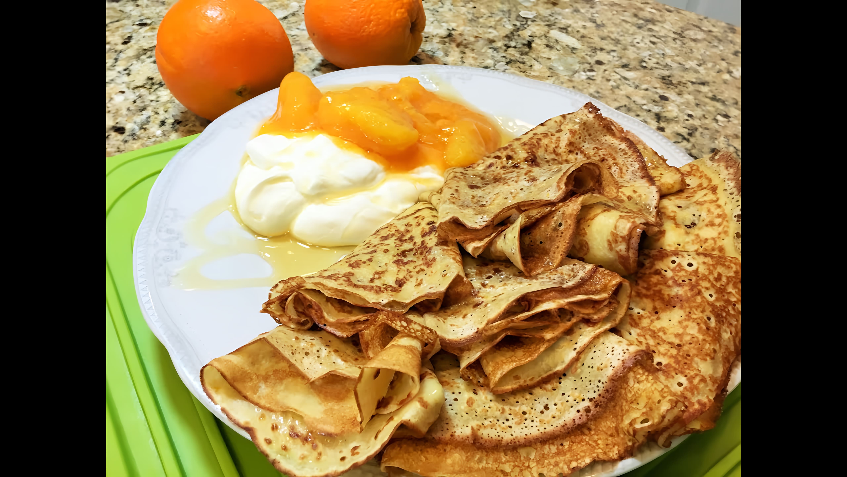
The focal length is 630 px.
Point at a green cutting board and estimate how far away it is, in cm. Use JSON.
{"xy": [182, 420], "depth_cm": 29.0}
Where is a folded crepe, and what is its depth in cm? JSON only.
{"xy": [572, 217], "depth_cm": 28.8}
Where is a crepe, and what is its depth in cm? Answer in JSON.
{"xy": [323, 397], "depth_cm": 25.7}
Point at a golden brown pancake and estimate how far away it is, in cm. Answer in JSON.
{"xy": [313, 445], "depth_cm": 24.4}
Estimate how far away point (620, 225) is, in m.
0.282
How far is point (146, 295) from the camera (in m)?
0.306
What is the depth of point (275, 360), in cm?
26.7
